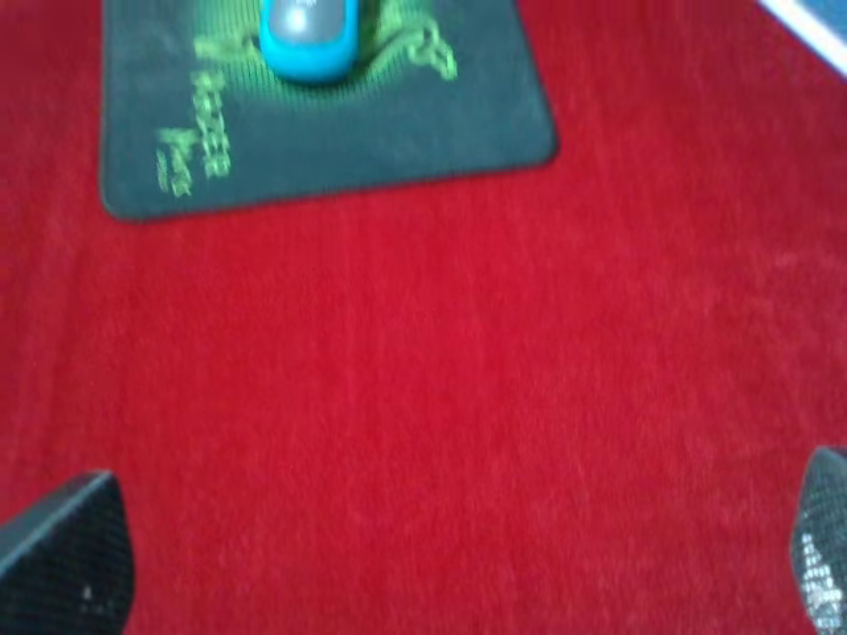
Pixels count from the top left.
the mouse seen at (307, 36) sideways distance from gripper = 69 mm left.
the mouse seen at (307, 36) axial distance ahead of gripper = 363 mm.
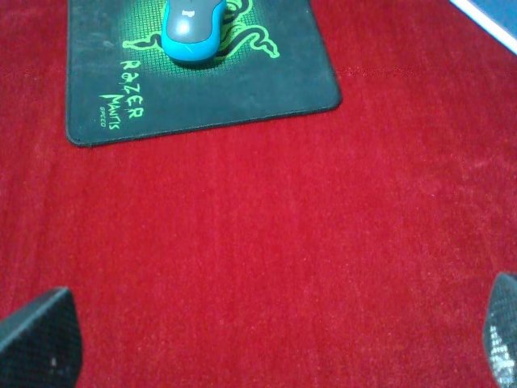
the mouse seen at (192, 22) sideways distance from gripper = 67 mm left.
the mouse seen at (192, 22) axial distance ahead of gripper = 375 mm.
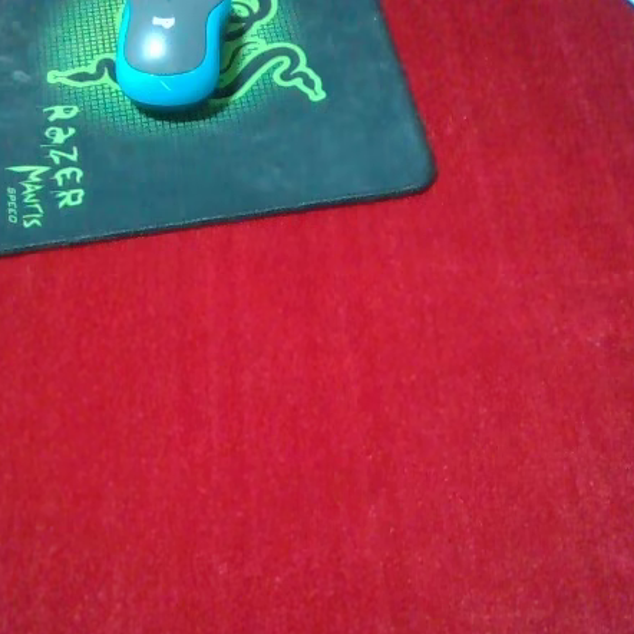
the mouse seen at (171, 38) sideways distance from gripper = 67 mm left.
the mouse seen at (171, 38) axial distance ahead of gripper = 374 mm.
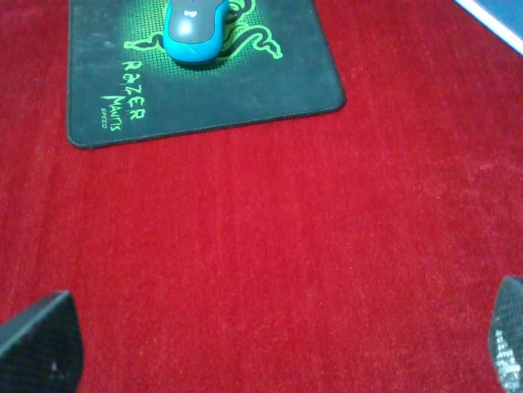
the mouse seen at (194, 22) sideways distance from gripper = 67 mm left.
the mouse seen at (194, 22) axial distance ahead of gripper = 375 mm.
